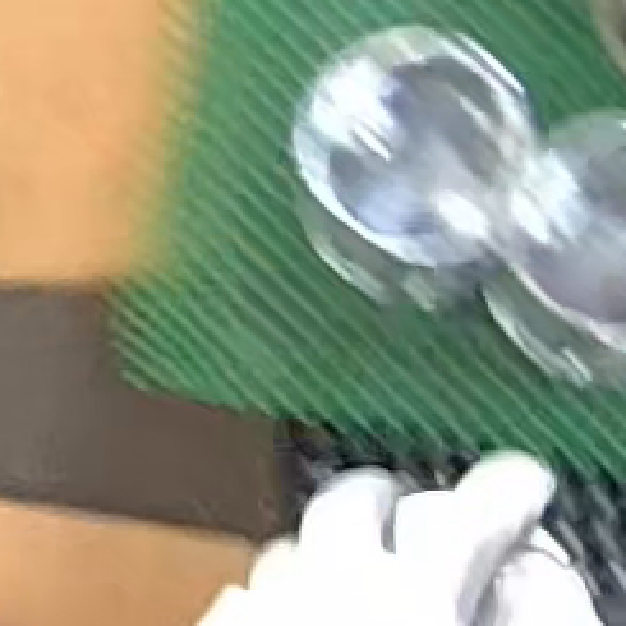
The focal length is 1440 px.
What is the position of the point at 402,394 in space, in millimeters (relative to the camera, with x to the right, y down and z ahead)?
(42, 38, 677)

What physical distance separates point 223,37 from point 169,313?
0.453ft

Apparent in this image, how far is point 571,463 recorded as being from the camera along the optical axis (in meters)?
0.707

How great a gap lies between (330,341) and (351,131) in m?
0.106

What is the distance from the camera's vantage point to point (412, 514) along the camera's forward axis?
0.431 m

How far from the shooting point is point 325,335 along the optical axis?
68.2cm

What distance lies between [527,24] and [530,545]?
0.354 m

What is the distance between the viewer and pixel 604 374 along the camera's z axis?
2.170ft

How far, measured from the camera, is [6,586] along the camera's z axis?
1.230m

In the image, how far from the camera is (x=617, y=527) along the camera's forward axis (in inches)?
28.61

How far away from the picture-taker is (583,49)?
703mm

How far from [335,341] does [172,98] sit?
14.6cm

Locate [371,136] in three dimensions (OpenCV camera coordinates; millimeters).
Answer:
(26, -75, 631)

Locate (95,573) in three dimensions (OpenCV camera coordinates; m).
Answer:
(-0.187, 0.224, 1.232)

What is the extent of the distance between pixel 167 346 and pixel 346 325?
0.086 metres

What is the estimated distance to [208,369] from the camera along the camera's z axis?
0.689 metres

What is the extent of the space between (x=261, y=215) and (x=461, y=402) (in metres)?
0.130

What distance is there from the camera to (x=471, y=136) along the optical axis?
0.642m
